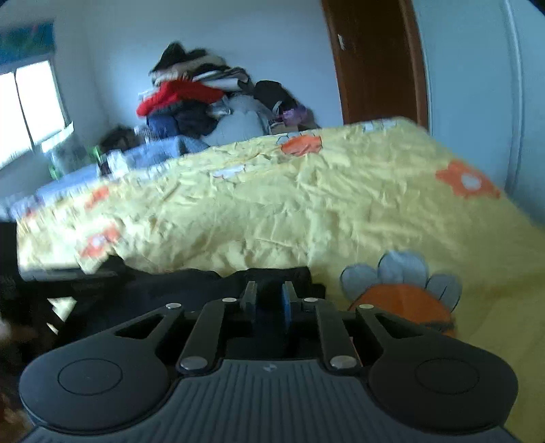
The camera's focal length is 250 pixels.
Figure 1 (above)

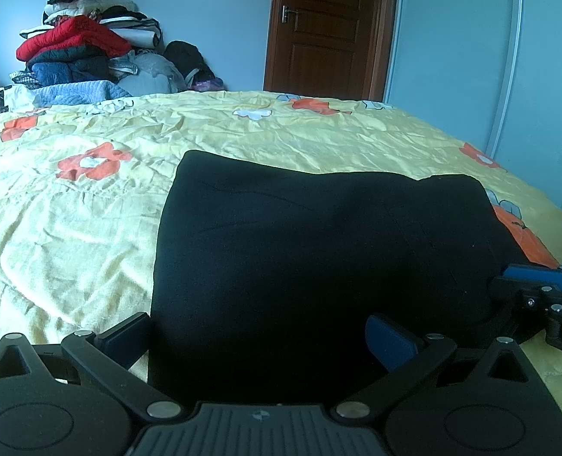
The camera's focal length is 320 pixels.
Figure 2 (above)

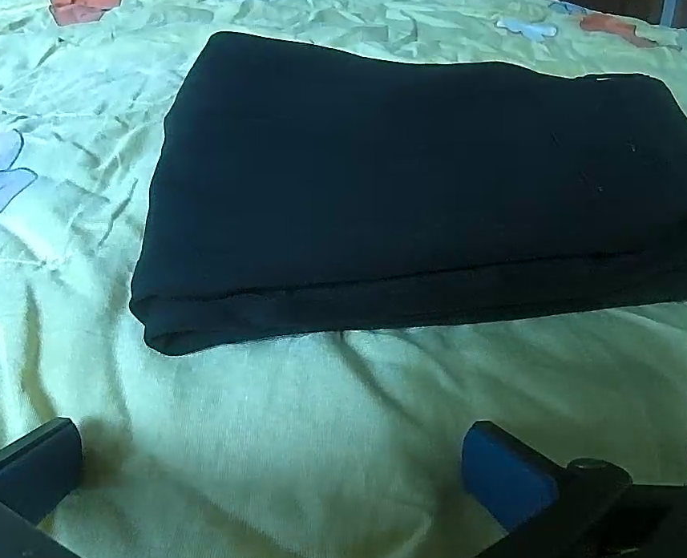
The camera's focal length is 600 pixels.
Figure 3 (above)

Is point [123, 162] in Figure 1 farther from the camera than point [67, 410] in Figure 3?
Yes.
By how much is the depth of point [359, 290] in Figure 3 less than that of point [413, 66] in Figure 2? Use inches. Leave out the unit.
40.6
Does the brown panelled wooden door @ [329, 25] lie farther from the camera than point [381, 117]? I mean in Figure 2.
Yes.
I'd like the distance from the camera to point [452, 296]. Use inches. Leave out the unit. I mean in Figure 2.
6.5
